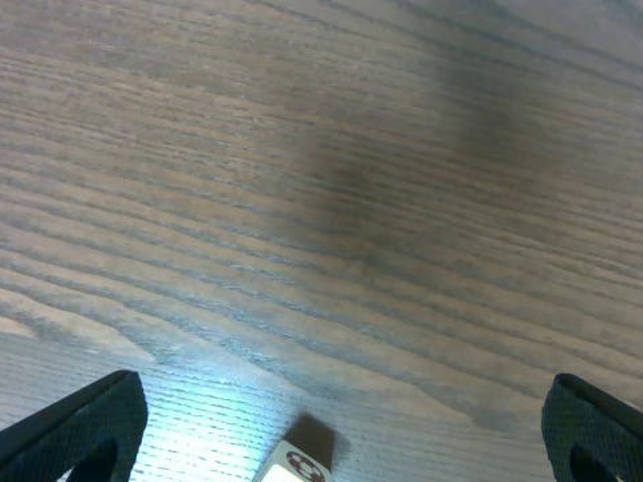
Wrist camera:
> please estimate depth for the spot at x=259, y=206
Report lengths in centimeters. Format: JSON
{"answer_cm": 23.0}
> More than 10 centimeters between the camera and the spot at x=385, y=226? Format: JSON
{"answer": true}
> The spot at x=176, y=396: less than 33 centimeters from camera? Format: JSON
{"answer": true}
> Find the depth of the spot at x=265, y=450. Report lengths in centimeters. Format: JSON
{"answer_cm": 21.5}
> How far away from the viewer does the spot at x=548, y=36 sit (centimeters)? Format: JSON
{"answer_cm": 24.0}
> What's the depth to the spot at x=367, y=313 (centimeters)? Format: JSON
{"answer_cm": 22.2}
